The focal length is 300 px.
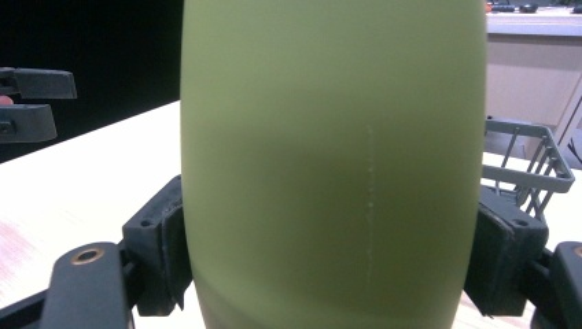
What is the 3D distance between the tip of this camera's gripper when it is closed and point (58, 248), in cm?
28.4

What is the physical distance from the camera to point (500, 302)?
7.1cm

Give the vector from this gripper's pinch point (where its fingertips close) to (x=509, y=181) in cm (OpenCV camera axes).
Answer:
(13.1, 0.4, 7.7)

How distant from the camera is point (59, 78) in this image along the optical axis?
10.53 inches

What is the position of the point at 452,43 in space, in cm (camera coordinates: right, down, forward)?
(2.5, -1.9, 4.6)

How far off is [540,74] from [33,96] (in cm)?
159.8

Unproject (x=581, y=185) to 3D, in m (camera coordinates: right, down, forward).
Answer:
(0.344, 0.025, 0.351)

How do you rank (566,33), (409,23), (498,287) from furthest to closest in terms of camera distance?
(566,33) > (498,287) > (409,23)

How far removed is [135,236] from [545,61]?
1.59m

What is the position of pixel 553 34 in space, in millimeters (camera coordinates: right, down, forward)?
(1000, -493, 1128)

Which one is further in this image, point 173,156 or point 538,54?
point 538,54

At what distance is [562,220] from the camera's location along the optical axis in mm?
299

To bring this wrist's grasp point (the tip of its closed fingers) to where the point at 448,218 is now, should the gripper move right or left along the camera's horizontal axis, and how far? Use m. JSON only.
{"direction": "right", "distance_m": 0.020}

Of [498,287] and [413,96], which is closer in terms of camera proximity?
[413,96]

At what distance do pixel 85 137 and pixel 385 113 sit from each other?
557mm

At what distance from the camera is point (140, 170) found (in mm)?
390

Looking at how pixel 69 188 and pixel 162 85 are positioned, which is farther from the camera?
pixel 162 85

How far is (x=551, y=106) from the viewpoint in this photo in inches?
48.85

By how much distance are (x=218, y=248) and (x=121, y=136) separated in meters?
0.51

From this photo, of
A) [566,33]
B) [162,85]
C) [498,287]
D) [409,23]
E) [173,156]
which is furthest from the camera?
[162,85]

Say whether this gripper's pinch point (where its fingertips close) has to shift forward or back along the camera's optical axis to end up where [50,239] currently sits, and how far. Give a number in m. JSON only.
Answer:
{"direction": "forward", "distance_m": 0.171}

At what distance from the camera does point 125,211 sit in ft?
1.04

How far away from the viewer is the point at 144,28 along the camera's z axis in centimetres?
129.6

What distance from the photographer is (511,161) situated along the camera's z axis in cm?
40.2

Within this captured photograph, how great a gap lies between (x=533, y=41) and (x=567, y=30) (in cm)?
10.1

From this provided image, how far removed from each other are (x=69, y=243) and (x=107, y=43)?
3.864 ft

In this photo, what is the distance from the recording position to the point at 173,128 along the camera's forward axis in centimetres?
51.2
